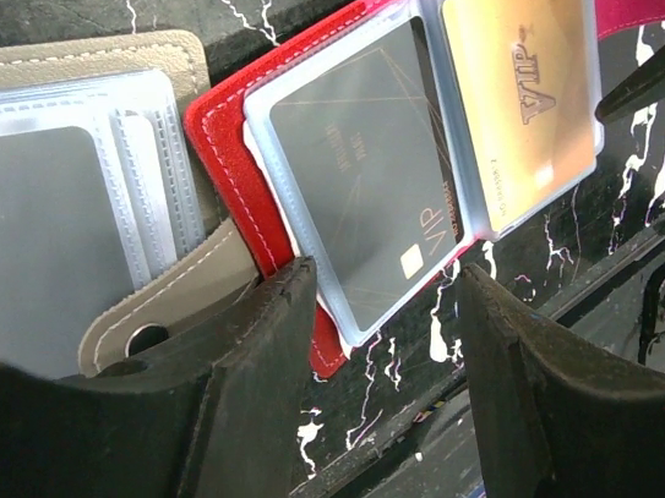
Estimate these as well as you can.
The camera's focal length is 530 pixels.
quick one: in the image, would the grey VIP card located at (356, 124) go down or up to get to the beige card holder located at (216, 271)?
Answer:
Down
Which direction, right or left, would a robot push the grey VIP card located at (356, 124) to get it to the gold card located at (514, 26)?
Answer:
Right
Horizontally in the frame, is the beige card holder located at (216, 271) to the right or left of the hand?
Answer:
Left
